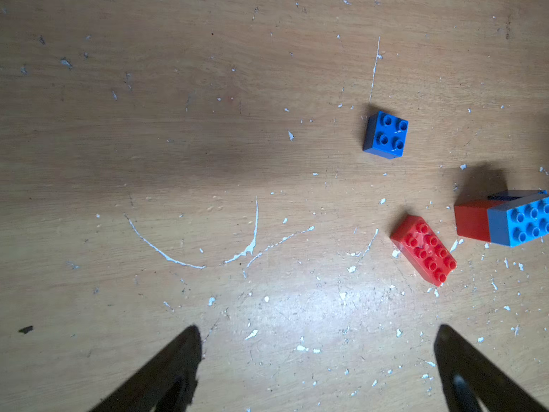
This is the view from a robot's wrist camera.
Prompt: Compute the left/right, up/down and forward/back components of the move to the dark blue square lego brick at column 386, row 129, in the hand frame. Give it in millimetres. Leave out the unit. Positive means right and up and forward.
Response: 71, 42, 160

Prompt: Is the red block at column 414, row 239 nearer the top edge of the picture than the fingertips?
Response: yes

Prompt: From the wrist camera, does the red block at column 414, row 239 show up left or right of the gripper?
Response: right

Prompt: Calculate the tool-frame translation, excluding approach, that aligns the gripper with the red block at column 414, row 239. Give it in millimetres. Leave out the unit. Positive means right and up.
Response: 103, -49

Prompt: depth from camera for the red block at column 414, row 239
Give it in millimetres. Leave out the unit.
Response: 232

